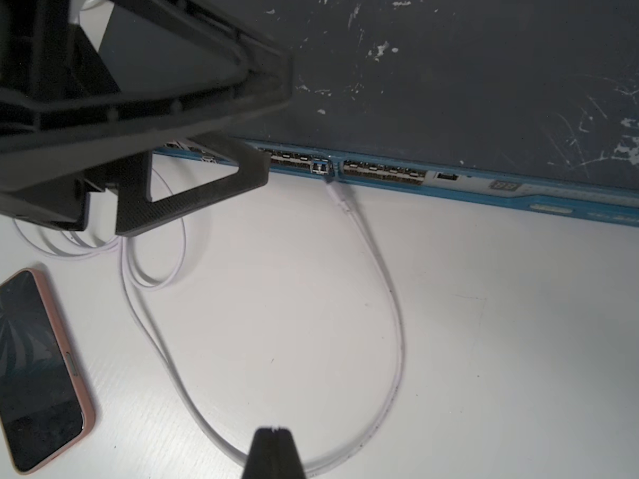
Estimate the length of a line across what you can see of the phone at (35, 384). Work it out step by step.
Actual span ≈ 15.1 cm
Opposite edges: (2, 283), (59, 454)
Span in the image = √((59 − 2)² + (454 − 283)²) = 180 px
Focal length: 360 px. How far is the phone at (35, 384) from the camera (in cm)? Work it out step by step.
Depth = focal length × actual span ÷ span in the image = 360 × 15.1 ÷ 180 = 30.2 cm
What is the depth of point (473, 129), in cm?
23.6
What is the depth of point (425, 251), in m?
0.267
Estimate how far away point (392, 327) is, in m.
0.259
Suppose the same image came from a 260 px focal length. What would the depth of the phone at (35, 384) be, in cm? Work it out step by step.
Depth = focal length × actual span ÷ span in the image = 260 × 15.1 ÷ 180 = 21.8 cm
